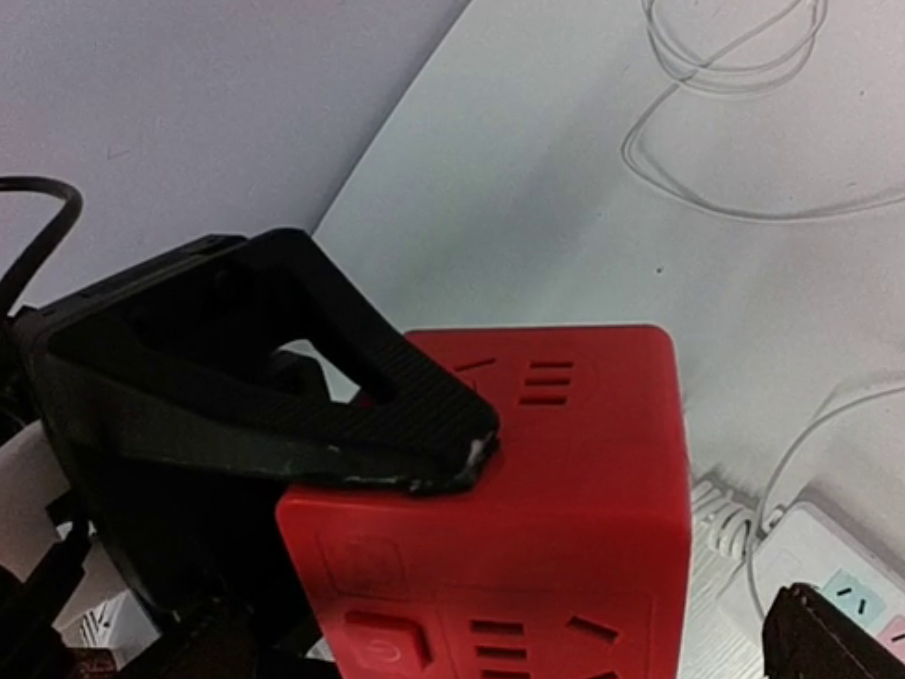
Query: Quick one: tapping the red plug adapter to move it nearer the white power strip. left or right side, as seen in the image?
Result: Left.
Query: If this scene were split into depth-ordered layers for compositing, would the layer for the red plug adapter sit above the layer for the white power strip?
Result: Yes.
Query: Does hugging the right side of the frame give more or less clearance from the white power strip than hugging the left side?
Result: Less.
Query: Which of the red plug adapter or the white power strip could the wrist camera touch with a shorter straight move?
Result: The red plug adapter.
